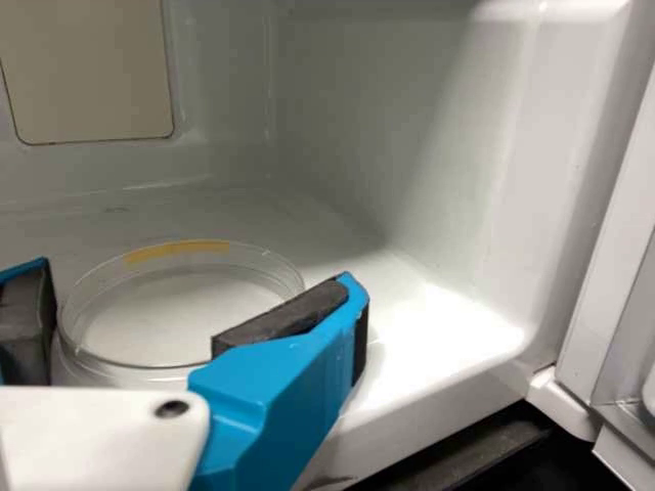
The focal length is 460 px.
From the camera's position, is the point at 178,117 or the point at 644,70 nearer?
the point at 644,70

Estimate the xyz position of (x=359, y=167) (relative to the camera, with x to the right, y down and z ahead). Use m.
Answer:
(0.023, -0.047, 0.292)

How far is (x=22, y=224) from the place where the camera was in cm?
30.1

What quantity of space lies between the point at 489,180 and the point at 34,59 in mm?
293

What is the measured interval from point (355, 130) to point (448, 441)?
183 millimetres

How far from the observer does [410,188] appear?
251 millimetres

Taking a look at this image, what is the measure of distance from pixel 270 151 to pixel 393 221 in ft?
0.522

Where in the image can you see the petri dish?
[155,327]

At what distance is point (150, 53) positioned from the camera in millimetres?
330

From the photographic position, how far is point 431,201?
0.777 feet

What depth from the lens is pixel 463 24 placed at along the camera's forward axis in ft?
0.657

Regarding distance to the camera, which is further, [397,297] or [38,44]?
[38,44]

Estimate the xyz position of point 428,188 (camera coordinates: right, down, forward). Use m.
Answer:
(0.054, -0.027, 0.238)

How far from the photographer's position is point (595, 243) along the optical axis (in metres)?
0.177

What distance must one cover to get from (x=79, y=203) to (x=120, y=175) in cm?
3.7

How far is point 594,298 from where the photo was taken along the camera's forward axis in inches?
7.02

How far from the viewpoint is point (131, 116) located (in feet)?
1.122

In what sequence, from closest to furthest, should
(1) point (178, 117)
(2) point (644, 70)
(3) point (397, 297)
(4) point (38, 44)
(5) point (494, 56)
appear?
(2) point (644, 70), (5) point (494, 56), (3) point (397, 297), (4) point (38, 44), (1) point (178, 117)

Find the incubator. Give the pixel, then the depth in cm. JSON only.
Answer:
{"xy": [431, 142], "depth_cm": 22.9}
